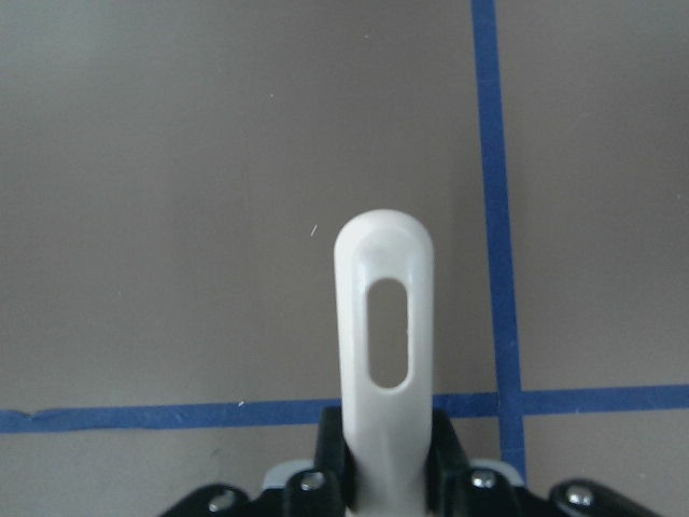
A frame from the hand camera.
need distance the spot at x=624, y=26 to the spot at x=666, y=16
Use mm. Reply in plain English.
18 mm
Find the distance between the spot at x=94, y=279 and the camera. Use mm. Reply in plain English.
The camera is 208 mm from the spot at x=94, y=279.
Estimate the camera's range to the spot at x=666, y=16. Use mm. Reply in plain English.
It's about 208 mm away.
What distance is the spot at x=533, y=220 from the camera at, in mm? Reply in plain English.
About 205 mm from the camera.
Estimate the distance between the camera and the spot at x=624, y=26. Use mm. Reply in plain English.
Maybe 208 mm.
